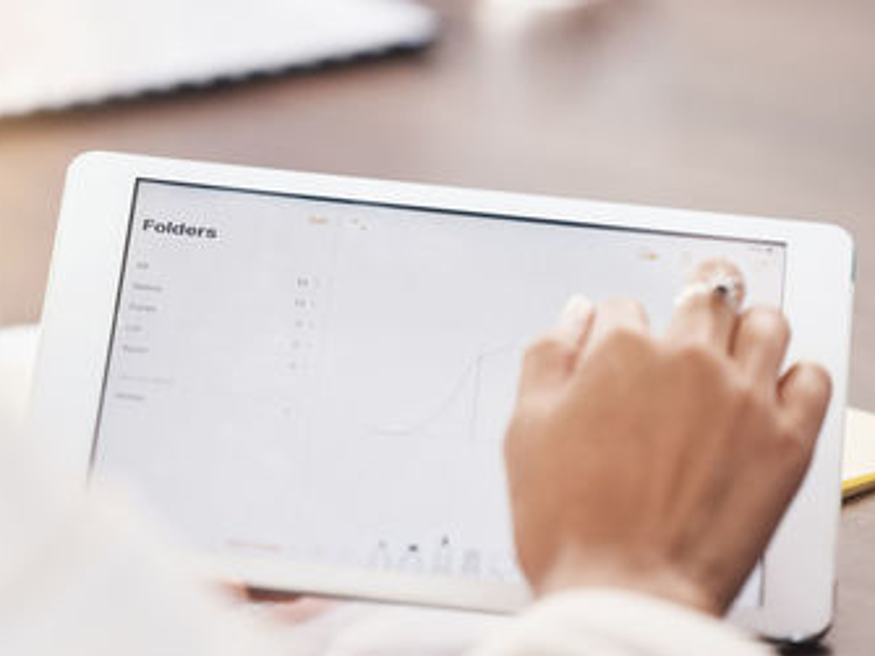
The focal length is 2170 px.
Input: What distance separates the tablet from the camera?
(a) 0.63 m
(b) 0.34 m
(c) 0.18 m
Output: a
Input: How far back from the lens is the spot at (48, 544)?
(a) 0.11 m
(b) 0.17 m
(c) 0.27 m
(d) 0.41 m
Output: d
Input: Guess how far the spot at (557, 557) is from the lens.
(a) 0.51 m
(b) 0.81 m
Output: a
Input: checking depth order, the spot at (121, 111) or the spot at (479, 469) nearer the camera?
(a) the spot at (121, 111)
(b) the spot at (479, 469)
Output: b
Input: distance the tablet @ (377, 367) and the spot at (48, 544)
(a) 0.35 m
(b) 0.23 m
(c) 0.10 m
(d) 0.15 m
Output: b
